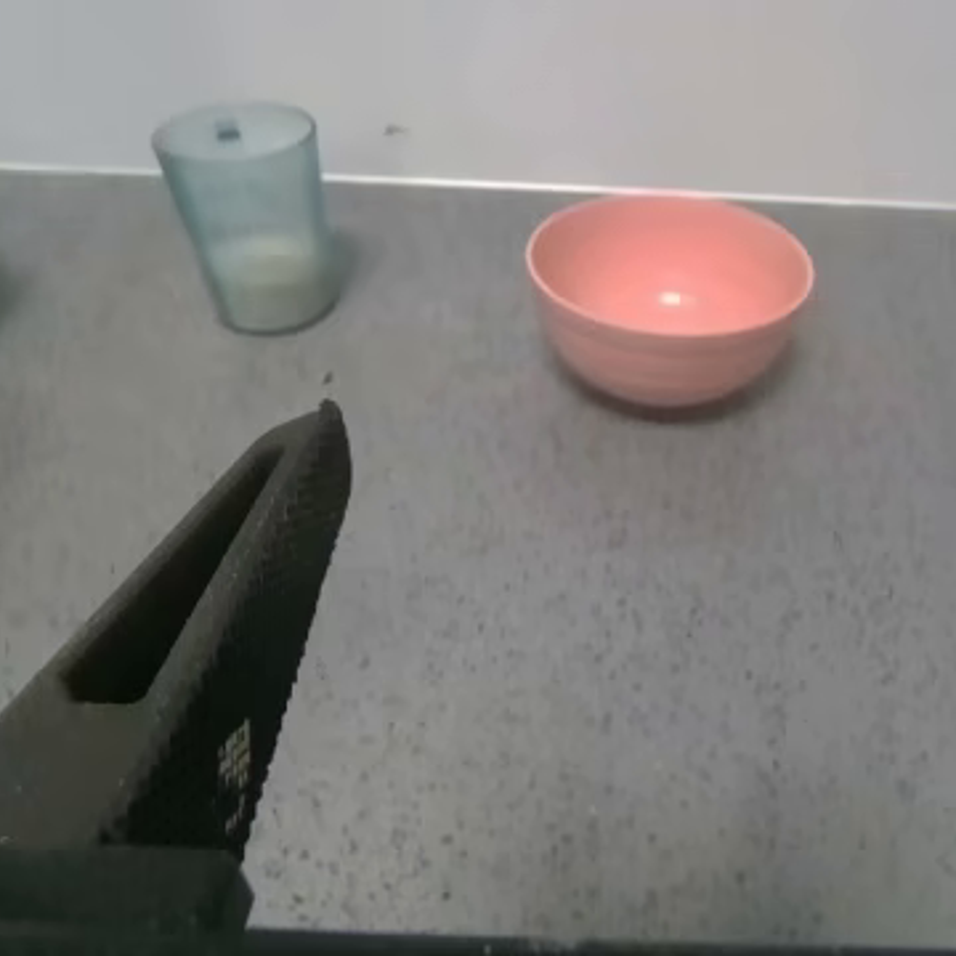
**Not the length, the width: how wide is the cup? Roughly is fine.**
about 7 centimeters

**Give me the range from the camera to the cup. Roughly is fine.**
about 45 centimeters

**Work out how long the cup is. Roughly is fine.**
about 13 centimeters

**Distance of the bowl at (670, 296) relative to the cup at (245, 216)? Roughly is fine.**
about 24 centimeters

